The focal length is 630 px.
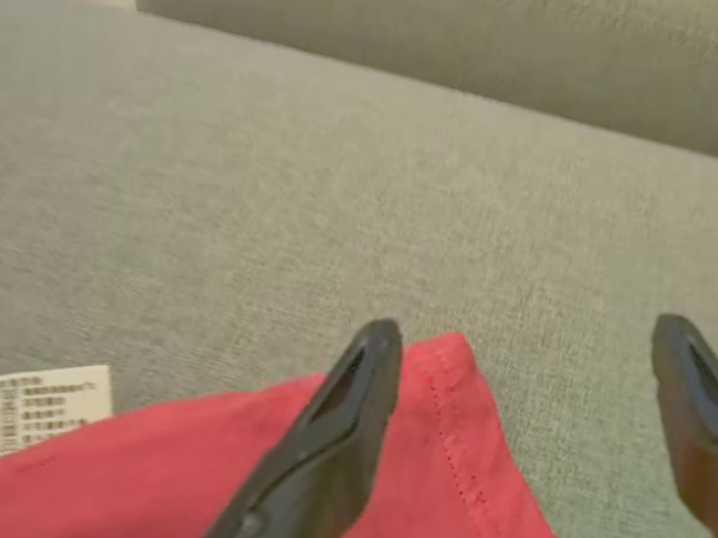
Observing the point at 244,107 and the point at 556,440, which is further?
the point at 244,107

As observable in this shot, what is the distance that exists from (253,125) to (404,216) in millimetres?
75

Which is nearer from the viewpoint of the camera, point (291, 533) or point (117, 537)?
point (291, 533)

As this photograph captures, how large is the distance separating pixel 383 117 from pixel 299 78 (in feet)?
0.14

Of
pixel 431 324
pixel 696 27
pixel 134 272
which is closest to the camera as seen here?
pixel 431 324

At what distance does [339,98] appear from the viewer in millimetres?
255

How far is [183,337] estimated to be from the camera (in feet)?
0.65

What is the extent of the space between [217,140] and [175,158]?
0.051 ft

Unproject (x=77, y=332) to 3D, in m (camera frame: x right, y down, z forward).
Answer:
(-0.079, 0.019, 0.206)

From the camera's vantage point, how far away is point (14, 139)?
266mm

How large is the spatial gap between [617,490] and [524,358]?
0.04m

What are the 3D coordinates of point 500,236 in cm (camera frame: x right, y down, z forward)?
(4.5, -1.1, 19.9)

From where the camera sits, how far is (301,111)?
0.25 metres

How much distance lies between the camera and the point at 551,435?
0.16 metres

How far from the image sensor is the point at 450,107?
244 millimetres

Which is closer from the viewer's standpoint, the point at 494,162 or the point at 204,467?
the point at 204,467

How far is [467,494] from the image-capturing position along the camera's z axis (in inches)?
6.07

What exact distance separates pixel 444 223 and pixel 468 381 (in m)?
0.06

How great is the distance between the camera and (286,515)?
0.08m

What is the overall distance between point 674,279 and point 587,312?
0.03 m

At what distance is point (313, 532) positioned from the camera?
0.08 metres

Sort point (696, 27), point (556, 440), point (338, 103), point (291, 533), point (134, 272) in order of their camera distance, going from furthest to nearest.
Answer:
point (696, 27)
point (338, 103)
point (134, 272)
point (556, 440)
point (291, 533)

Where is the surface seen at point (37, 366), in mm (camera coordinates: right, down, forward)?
(-88, 28, 201)
